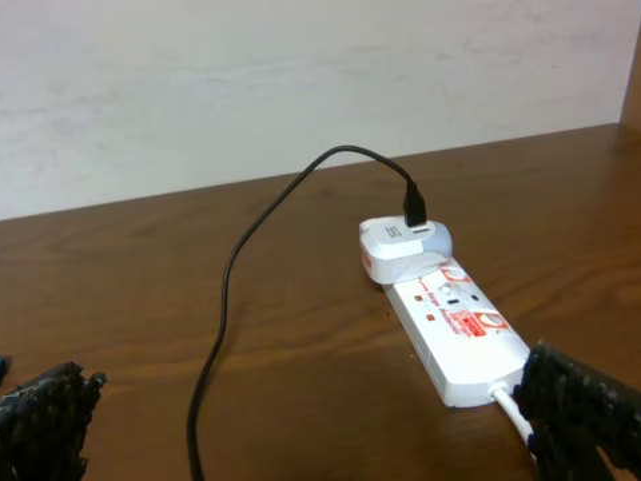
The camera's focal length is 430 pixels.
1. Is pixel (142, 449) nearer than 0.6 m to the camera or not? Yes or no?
yes
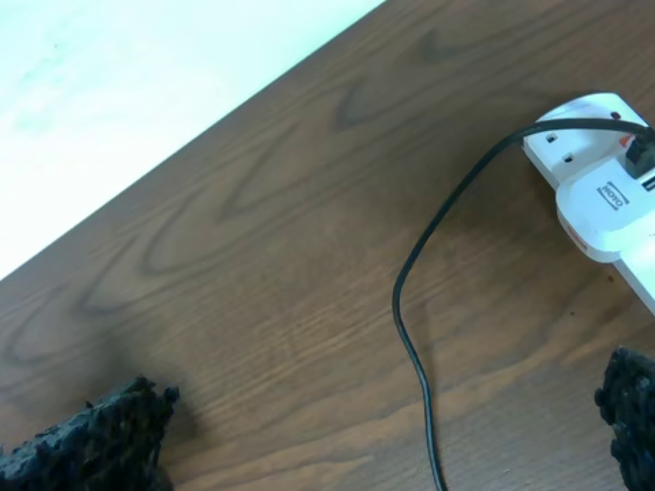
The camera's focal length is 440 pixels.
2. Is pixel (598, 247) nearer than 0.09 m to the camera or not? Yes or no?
no
